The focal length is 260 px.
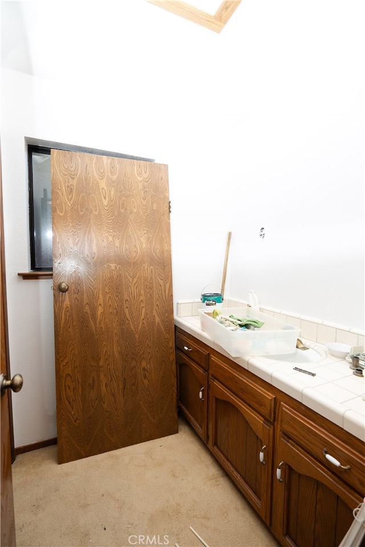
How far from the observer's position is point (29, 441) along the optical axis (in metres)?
1.84

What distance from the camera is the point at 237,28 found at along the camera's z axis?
1412 mm

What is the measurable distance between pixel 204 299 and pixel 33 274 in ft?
4.15

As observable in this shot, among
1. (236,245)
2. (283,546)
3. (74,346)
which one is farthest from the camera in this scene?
(236,245)

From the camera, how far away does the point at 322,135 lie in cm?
150

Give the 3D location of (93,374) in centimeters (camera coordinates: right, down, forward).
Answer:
(-59, 68, 177)

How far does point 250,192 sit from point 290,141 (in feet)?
1.60

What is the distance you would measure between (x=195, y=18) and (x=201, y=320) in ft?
5.64

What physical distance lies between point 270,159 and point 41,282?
183cm

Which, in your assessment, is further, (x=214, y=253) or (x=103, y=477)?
(x=214, y=253)

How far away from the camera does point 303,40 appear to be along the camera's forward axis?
1.45m

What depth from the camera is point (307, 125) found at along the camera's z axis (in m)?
1.59

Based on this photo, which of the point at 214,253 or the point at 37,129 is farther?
the point at 214,253

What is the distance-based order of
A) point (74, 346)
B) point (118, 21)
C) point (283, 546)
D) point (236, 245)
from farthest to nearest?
point (236, 245)
point (74, 346)
point (118, 21)
point (283, 546)

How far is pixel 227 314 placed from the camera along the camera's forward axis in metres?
1.87

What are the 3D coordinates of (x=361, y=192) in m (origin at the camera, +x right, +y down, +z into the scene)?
(0.90, -0.40, 1.33)

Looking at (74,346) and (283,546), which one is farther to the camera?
(74,346)

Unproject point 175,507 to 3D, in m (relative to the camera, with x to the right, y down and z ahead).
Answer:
(-0.03, 1.25, 1.41)

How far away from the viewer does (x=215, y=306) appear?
213 centimetres

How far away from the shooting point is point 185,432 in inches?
79.4

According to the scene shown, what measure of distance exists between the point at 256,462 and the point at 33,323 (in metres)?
1.59

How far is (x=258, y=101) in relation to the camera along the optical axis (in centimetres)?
194

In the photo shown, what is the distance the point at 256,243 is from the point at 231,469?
4.89 ft
